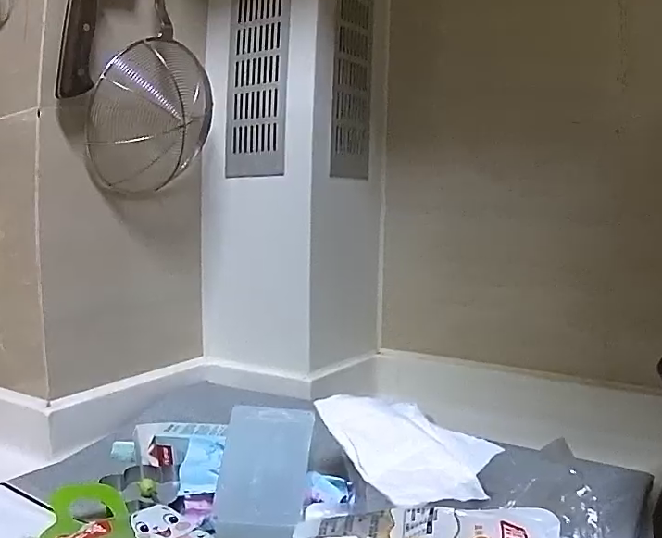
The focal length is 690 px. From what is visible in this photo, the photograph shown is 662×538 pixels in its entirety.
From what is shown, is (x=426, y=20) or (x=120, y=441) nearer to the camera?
(x=120, y=441)

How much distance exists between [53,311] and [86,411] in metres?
0.102

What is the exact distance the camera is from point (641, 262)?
2.148 feet

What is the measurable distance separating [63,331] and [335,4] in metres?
0.427

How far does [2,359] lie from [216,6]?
439 mm

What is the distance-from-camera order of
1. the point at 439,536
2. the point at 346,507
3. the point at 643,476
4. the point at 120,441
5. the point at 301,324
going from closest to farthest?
the point at 439,536, the point at 346,507, the point at 643,476, the point at 120,441, the point at 301,324

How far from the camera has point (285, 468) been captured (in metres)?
0.450

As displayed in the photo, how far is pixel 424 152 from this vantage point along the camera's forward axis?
777 millimetres

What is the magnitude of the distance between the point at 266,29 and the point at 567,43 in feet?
1.035

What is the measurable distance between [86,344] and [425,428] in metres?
0.337

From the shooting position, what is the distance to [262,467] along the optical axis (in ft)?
1.479

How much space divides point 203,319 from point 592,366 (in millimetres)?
432

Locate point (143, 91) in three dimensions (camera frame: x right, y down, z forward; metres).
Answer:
(-0.178, -0.172, 0.624)

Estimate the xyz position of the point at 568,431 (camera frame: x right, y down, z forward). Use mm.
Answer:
(250, 167, 683)

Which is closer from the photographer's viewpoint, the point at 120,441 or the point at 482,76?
the point at 120,441

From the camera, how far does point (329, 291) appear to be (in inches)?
28.84

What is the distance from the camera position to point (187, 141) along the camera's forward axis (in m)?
0.681

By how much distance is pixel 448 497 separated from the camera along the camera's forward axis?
0.445 meters

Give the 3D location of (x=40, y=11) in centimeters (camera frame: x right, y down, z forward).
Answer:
(-27.0, -24.8, 57.2)

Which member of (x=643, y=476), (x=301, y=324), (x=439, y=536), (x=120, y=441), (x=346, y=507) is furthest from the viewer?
(x=301, y=324)

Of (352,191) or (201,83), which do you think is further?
(352,191)

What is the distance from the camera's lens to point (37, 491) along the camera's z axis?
0.512 meters

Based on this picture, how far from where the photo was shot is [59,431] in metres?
0.601
